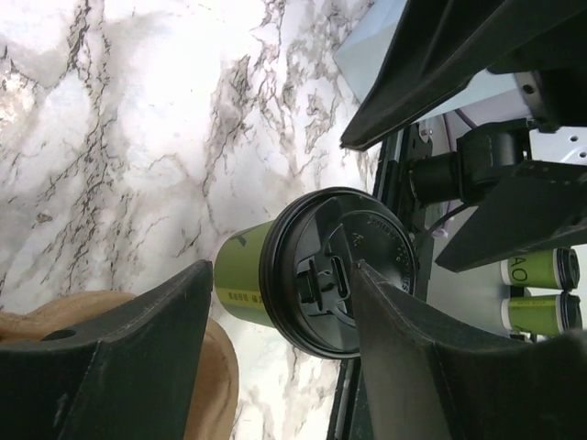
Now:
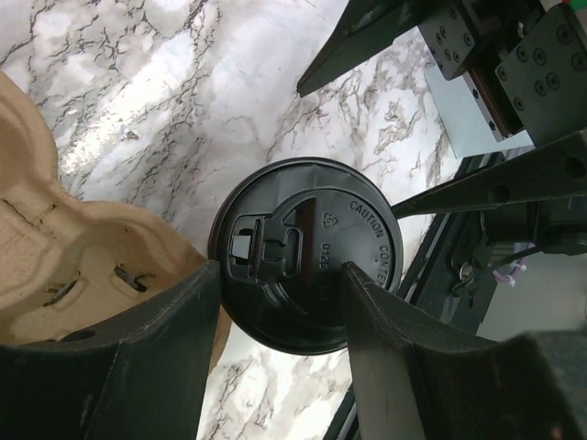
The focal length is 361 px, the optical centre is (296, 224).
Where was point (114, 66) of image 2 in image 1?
out of view
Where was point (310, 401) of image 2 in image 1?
[306, 415]
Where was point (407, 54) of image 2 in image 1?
[313, 40]
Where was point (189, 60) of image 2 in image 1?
[87, 108]
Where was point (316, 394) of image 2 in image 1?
[310, 407]
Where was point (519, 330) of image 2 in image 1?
[458, 273]
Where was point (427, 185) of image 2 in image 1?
[359, 168]
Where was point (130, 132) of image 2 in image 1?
[40, 214]
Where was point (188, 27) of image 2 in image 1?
[73, 68]
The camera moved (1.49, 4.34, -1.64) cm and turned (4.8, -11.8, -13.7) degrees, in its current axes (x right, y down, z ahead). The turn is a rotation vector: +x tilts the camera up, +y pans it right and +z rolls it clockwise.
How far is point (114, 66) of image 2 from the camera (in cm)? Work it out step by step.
Same point in image 1: out of view, so can't triangulate
Estimated depth: about 22.3 cm
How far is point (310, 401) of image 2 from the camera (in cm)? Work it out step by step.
Same point in image 1: (306, 415)
Lens distortion: small
With the camera's turn undone = (306, 415) rotated by (-4.8, 11.8, 13.7) degrees = (331, 464)
Shift in y = 464 - 401 = 63 px
Pixels from centre = 464 - 224 = 240 px
Depth = (focal length * move down - pixels from centre * move ahead) / shift = (361 * 4.34 - 240 * (-1.64)) / 63 = (1566.74 - (-393.6)) / 63 = 1960.34 / 63 = 31.1 cm
